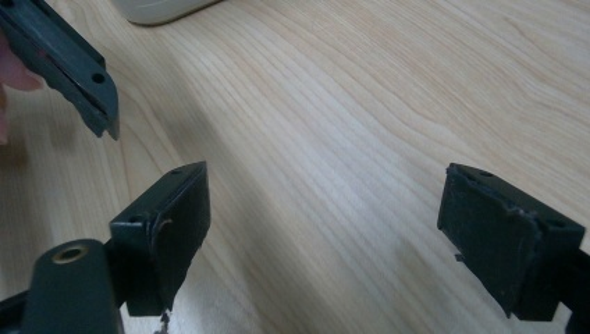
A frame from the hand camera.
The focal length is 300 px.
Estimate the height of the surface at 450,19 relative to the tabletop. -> Its height is 0.0 cm.
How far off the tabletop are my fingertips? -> The drop is 1.9 cm.
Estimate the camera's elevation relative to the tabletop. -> It's 11.8 cm up.
